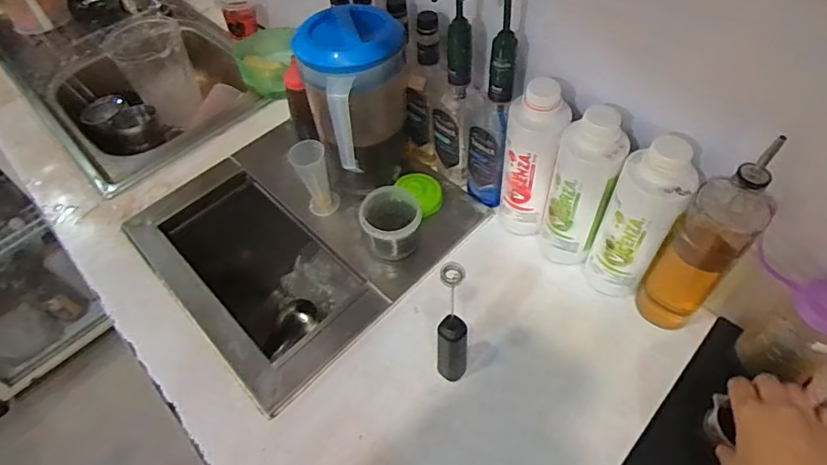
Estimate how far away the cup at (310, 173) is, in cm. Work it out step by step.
Edge pixels: (299, 141), (332, 214)
Physical span ≈ 12.6 cm
Apparent span = √((332 - 299)² + (214 - 141)²) = 80 px
Focal length ≈ 500 px
Depth = focal length · physical span / apparent span = 500 · 12.6 / 80 = 78.8 cm
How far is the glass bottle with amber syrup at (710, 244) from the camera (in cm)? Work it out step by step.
Edge pixels: (786, 138), (643, 317)
Physical span ≈ 26.5 cm
Apparent span = √((786 - 643)² + (317 - 138)²) = 229 px
Depth = focal length · physical span / apparent span = 500 · 26.5 / 229 = 57.9 cm
